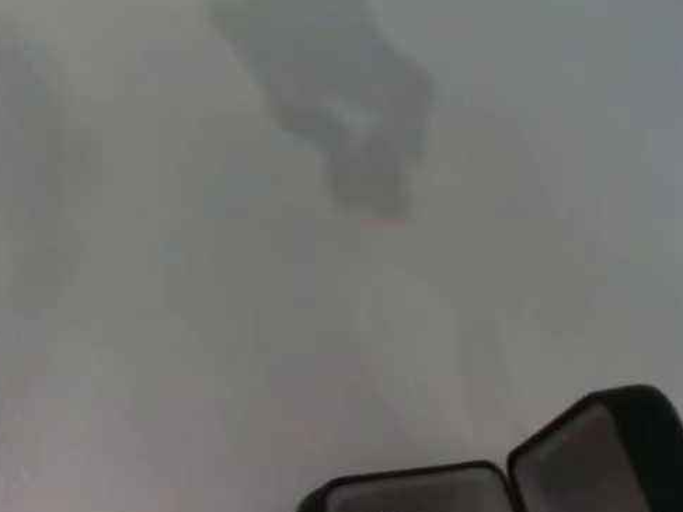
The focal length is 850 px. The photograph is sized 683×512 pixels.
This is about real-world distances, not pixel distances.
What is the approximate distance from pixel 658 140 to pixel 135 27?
0.873 feet

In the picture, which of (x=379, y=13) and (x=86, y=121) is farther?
(x=379, y=13)

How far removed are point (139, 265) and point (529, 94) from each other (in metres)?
0.214

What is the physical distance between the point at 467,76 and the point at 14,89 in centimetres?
19.1

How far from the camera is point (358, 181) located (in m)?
0.296

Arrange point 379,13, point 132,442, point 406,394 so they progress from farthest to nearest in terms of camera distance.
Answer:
point 379,13, point 406,394, point 132,442

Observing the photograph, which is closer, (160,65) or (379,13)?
(160,65)

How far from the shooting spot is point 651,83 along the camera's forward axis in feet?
1.467

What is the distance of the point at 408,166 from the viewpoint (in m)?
0.314

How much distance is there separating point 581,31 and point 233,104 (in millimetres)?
225

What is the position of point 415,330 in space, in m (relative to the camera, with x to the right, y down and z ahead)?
(0.024, 0.024, 0.278)

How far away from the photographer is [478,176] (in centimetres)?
33.3

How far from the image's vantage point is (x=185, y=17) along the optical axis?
0.947 feet

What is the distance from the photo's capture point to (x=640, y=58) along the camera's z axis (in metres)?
0.454

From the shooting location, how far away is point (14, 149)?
0.753 feet

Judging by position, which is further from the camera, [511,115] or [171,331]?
[511,115]

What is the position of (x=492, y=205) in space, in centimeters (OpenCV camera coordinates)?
(5.8, -1.9, 32.9)

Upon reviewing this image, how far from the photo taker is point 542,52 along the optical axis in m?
0.404

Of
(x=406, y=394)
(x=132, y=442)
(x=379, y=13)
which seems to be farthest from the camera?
(x=379, y=13)

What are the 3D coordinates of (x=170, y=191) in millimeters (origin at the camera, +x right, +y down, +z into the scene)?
(-51, -19, 252)

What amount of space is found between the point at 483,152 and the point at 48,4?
0.170 meters

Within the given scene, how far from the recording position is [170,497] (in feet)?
0.681

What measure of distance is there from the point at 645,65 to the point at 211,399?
329 mm
